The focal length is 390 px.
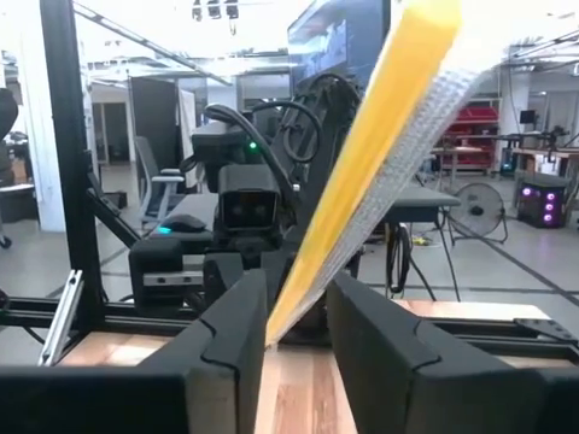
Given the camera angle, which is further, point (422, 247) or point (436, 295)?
point (422, 247)

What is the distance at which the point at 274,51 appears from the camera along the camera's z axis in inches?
178.88

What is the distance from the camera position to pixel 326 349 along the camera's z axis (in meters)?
0.58

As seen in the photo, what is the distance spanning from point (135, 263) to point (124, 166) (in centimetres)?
443.5

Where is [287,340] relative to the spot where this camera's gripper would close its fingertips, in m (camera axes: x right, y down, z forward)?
(-0.006, 0.166, 0.479)

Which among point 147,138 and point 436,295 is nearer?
point 436,295

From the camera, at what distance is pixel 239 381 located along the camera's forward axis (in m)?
0.06

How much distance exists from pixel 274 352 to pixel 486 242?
373.0cm

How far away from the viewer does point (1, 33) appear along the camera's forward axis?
12.406 ft

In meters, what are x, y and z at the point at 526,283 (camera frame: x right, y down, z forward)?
(1.679, 0.477, 2.904)

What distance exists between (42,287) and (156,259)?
288.5 cm

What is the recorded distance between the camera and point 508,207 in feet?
15.15

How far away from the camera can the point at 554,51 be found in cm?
461.3

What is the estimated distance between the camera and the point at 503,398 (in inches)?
1.68

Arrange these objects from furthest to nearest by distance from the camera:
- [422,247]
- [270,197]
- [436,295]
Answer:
[422,247]
[436,295]
[270,197]

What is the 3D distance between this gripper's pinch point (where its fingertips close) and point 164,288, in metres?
0.24

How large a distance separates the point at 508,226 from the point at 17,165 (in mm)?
5331

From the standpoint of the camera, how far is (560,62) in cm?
459.9

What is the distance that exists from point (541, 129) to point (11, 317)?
5434mm

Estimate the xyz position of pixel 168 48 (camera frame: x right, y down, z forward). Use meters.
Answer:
(-1.392, -1.927, 4.391)

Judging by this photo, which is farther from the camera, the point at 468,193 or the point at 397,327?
the point at 468,193

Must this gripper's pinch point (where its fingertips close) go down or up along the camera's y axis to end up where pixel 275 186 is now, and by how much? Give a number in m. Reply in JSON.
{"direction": "up", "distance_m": 0.044}

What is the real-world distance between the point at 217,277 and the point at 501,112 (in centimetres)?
539.2

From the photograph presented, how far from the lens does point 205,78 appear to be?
4.55 m

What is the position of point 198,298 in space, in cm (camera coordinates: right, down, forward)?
(-7.8, 6.9, 32.8)

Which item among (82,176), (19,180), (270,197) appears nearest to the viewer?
(270,197)

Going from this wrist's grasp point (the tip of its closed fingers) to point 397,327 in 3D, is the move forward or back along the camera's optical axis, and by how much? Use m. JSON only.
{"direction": "back", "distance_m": 0.036}
